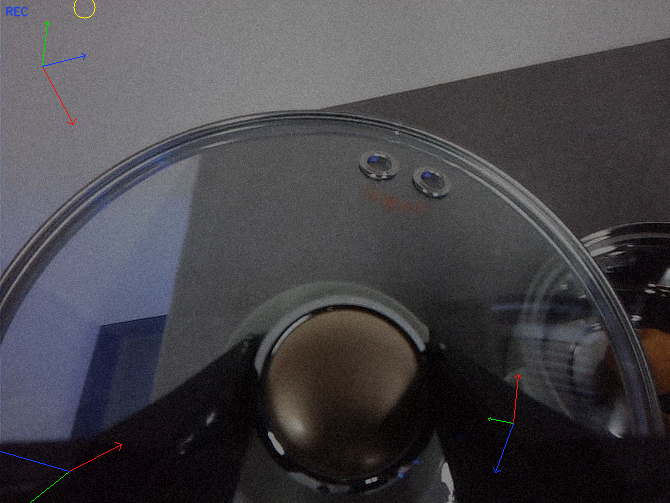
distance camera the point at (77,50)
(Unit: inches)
~27.7 inches
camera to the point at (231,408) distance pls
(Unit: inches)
~4.0 inches
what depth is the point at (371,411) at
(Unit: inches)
~4.1 inches
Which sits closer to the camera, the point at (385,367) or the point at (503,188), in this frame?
The point at (385,367)
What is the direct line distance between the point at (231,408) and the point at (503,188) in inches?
~6.1 inches
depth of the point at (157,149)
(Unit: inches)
~7.9 inches
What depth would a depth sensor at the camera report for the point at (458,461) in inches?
~4.1 inches
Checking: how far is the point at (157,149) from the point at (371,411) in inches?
~5.9 inches
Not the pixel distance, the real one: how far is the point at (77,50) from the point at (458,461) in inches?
~31.7 inches
